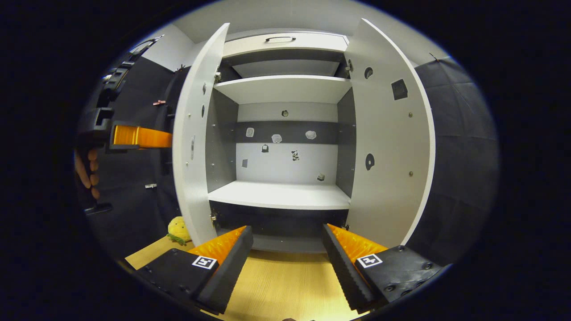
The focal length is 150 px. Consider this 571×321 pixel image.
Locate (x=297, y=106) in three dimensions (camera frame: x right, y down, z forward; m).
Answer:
(0.053, -0.320, 0.651)

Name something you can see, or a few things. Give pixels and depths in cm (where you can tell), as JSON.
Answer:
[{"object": "shoe cabinet", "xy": [285, 196], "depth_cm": 49.5}, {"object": "wooden table", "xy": [277, 285]}]

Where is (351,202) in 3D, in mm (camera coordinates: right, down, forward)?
(191, 128, 377)

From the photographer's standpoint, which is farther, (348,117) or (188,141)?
(348,117)

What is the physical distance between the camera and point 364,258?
6.5 cm

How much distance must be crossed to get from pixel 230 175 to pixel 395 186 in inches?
25.67

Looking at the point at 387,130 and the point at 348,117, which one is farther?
the point at 348,117

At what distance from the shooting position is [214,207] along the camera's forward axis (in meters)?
0.479

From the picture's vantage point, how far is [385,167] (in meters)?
0.223

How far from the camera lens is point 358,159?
351 millimetres

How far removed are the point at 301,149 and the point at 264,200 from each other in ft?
1.107

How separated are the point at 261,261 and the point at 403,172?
0.582m

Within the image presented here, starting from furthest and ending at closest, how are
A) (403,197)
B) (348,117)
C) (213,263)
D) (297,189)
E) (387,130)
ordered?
(297,189) > (348,117) > (387,130) > (403,197) > (213,263)

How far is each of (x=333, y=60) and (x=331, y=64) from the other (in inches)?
1.64

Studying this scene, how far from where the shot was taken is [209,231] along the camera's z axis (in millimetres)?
418

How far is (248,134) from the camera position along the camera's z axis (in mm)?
686

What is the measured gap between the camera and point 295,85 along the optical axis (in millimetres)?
460

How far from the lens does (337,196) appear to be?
0.485 metres
